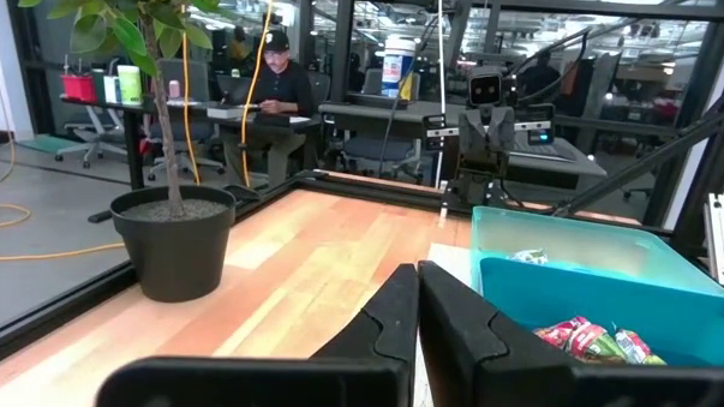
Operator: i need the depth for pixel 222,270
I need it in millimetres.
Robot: Approx. 503 millimetres.
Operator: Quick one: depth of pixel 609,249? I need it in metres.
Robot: Approx. 0.610 metres.
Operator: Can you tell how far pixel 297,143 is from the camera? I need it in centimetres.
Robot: Approx. 248.0 centimetres.
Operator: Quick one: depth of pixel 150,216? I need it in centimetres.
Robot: Approx. 42.0 centimetres.
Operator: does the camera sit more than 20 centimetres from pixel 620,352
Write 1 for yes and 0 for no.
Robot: 1
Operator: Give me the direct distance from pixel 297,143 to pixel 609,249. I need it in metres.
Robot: Approx. 2.086 metres.
